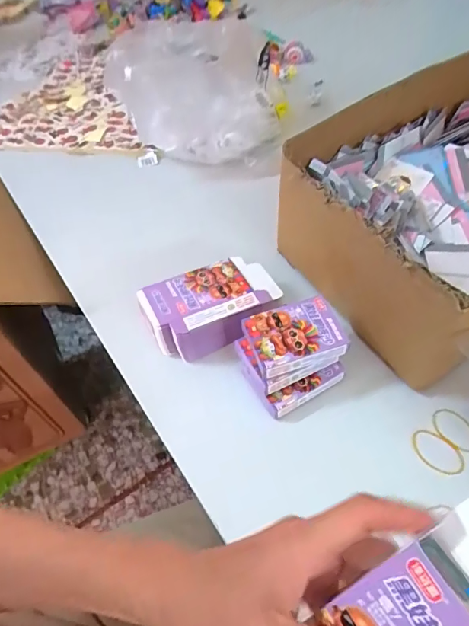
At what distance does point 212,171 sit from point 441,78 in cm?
33.2

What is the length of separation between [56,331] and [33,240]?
52.1 centimetres

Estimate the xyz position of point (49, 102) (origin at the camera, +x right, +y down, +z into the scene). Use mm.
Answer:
(-327, -371, 777)

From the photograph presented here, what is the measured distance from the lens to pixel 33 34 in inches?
38.42

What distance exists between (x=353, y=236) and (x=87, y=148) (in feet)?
1.668

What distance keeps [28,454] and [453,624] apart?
0.940 m

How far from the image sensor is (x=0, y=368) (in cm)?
69.4

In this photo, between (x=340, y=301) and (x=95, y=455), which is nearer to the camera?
(x=340, y=301)

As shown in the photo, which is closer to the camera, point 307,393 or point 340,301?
point 307,393

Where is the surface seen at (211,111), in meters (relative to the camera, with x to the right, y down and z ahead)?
(-0.034, -0.298, 0.653)

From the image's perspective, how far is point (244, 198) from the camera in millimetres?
714

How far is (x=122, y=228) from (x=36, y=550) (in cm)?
62.1

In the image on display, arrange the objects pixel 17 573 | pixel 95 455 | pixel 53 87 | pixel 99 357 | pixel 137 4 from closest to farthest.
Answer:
pixel 17 573 → pixel 53 87 → pixel 137 4 → pixel 95 455 → pixel 99 357

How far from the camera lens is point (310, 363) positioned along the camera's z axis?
441 mm

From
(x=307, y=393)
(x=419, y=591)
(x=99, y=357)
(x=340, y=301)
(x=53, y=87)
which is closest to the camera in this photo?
(x=419, y=591)

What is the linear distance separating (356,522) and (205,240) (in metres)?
0.628

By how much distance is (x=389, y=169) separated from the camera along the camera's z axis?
1.830ft

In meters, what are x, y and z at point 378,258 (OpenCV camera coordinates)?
(0.135, -0.051, 0.412)

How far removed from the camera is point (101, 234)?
0.823 metres

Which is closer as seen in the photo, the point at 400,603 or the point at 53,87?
the point at 400,603

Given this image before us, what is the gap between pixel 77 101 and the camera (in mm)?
786

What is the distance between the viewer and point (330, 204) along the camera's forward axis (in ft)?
1.411

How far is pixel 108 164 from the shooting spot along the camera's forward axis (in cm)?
73.8
